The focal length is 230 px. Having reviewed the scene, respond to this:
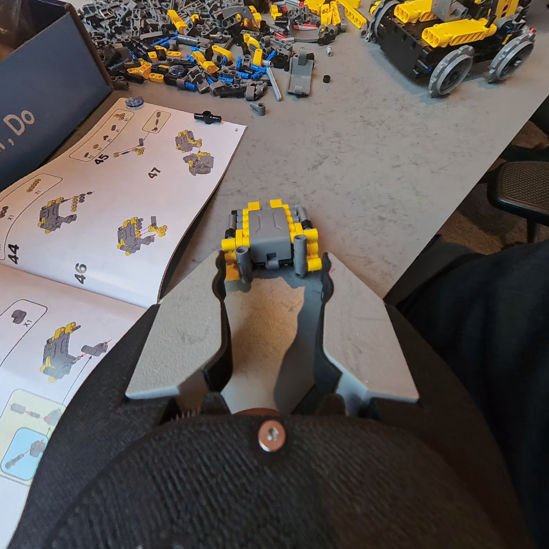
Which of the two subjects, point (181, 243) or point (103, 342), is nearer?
point (103, 342)

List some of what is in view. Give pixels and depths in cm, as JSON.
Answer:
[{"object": "yellow-and-grey brick block", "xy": [271, 237], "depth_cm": 13.9}]

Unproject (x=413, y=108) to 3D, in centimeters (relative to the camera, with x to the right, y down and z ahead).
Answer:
(14.2, -17.0, 23.6)

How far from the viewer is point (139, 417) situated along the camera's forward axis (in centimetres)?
5.6

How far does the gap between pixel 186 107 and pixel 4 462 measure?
275 mm

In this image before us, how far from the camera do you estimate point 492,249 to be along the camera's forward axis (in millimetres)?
965

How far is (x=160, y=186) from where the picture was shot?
0.175 metres

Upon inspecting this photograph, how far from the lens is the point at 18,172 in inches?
6.64

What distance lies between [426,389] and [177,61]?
1.129 feet

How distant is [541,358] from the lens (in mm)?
129

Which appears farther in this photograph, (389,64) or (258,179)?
(389,64)

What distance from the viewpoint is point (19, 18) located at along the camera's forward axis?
15.7cm

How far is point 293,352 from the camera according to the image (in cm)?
13.9

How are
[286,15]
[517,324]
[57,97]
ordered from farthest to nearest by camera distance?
1. [286,15]
2. [57,97]
3. [517,324]

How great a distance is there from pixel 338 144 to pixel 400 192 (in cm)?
7.1

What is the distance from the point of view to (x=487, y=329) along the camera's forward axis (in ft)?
0.520

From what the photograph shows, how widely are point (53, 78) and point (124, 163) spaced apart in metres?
0.076

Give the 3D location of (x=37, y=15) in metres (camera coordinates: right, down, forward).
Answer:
(-0.187, -0.205, 0.182)
